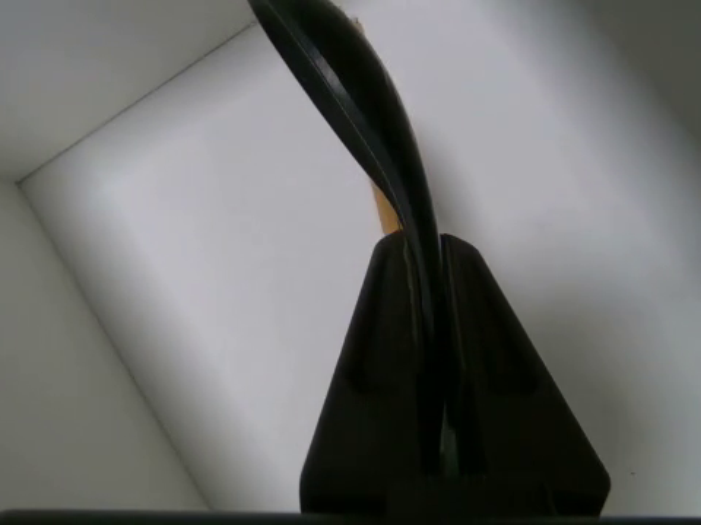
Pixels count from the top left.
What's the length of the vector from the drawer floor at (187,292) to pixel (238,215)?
About 3.9 centimeters apart.
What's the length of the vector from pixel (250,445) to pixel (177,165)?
About 12.1 centimeters apart.
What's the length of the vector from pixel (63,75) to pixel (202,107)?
About 4.9 centimeters apart.
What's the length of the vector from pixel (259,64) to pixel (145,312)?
About 11.6 centimeters apart.
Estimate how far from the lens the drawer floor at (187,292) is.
The drawer floor at (187,292) sits about 20.7 centimeters away.
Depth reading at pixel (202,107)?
It's about 20.9 centimeters away.
